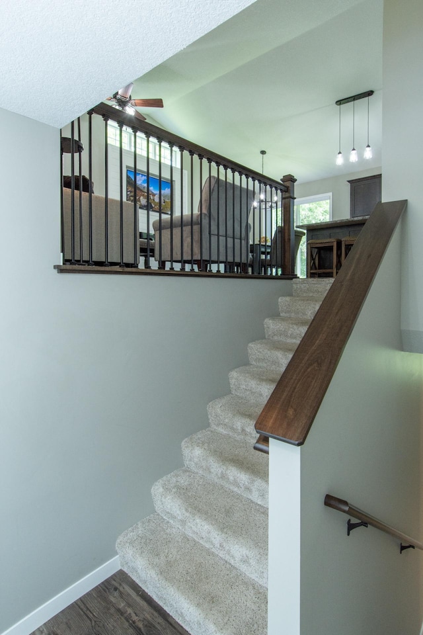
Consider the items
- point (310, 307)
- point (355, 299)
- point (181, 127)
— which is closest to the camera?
point (355, 299)

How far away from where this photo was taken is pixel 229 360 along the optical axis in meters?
2.90

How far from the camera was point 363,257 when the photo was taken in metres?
1.64

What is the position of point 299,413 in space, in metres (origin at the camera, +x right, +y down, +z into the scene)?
(0.25, 0.27, 1.05)

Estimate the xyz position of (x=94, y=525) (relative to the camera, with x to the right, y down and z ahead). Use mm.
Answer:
(-637, 1128, 2008)

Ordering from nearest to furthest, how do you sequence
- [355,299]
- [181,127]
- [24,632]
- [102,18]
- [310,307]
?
[102,18]
[355,299]
[24,632]
[310,307]
[181,127]

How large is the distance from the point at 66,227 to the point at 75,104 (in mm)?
772

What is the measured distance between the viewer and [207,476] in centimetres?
237

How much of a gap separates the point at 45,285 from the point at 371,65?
4.90 meters

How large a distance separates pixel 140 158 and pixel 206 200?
4.33 m

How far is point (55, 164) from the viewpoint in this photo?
1.76m

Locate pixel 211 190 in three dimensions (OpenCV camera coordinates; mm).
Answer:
(3, -1053, 3061)

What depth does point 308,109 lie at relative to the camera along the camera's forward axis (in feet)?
18.5

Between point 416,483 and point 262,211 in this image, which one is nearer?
point 416,483

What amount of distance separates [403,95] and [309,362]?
1.79m

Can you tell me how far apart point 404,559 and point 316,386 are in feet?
5.77

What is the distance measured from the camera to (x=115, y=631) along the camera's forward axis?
1.75m

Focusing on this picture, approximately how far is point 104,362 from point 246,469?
3.35 ft

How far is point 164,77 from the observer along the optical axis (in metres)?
5.46

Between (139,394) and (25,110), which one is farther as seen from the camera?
(139,394)

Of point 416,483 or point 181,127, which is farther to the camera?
point 181,127

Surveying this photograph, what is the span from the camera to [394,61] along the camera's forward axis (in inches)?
82.6

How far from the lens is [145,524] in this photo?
2.23m
